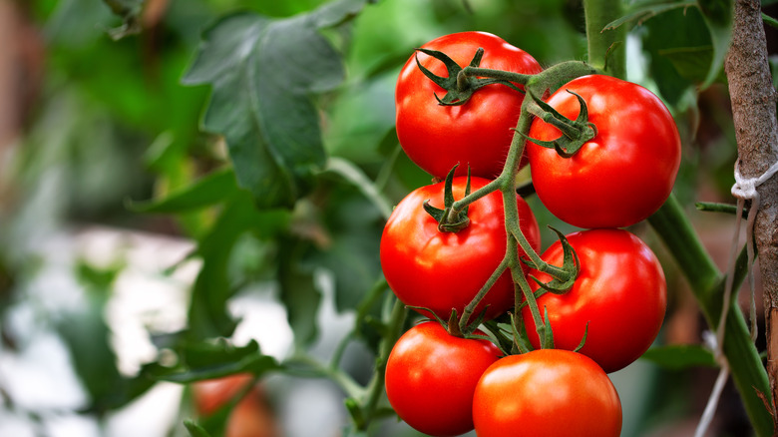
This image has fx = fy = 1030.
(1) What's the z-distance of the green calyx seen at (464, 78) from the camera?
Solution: 46cm from the camera.
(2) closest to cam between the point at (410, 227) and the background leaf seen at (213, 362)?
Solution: I'd say the point at (410, 227).
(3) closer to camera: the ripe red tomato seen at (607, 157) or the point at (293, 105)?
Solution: That's the ripe red tomato seen at (607, 157).
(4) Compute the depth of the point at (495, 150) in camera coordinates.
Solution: 48cm from the camera.
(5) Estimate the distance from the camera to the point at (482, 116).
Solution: Its depth is about 47cm.
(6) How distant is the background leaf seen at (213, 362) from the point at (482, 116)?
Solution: My estimate is 30cm.
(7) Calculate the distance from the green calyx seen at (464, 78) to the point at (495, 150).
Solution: Roughly 4cm.
